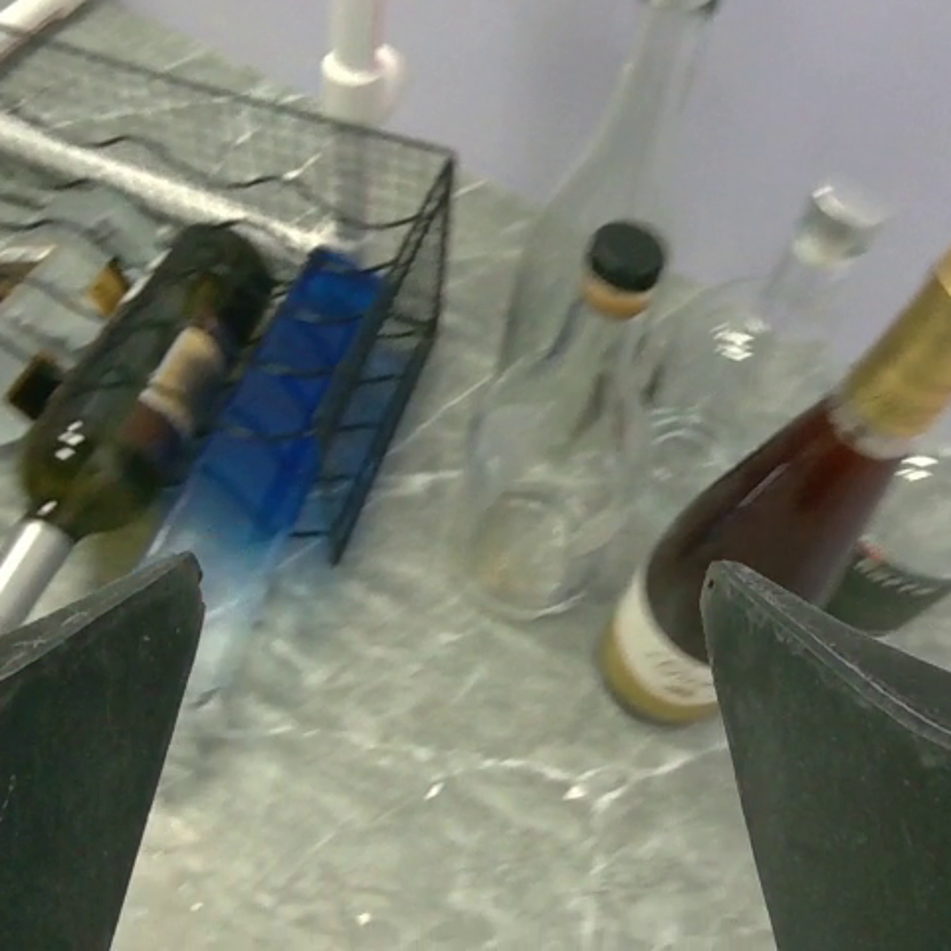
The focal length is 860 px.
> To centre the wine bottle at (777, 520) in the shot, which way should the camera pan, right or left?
right
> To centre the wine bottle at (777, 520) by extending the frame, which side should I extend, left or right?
right
